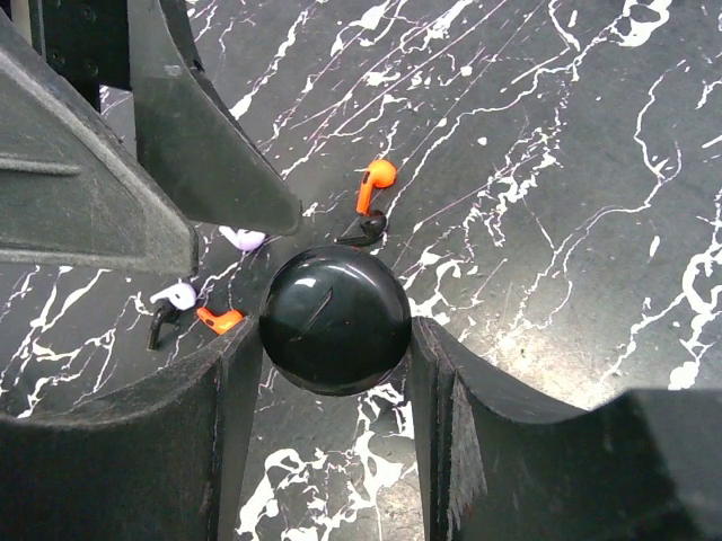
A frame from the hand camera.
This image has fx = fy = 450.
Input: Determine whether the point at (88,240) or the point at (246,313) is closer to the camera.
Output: the point at (88,240)
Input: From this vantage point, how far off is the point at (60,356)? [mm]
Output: 298 mm
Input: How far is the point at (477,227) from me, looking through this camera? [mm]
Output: 238 mm
